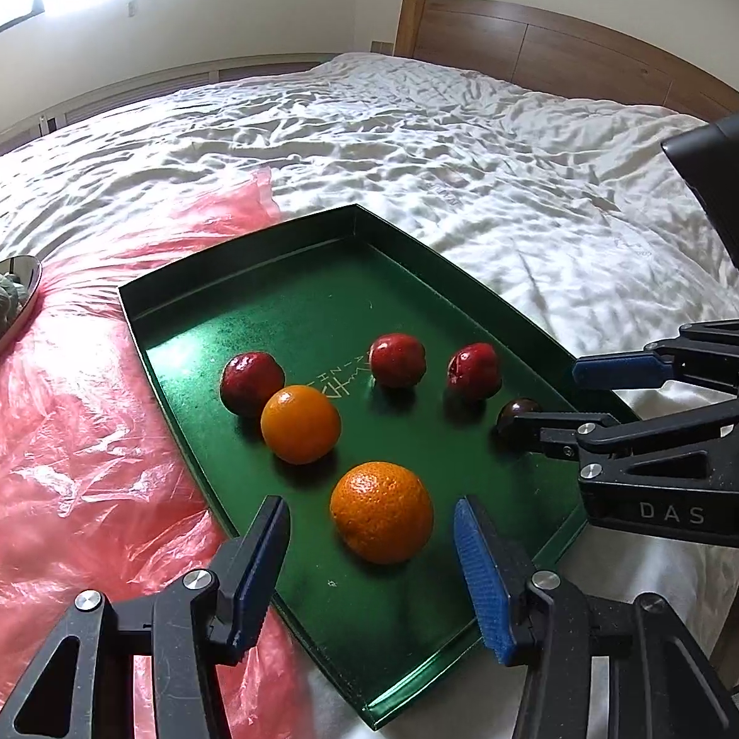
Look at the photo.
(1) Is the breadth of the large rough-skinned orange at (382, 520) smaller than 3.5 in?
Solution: Yes.
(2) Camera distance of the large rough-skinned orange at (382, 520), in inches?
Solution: 5.5 in.
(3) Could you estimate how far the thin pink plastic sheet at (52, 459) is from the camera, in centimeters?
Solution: 15.7 cm.
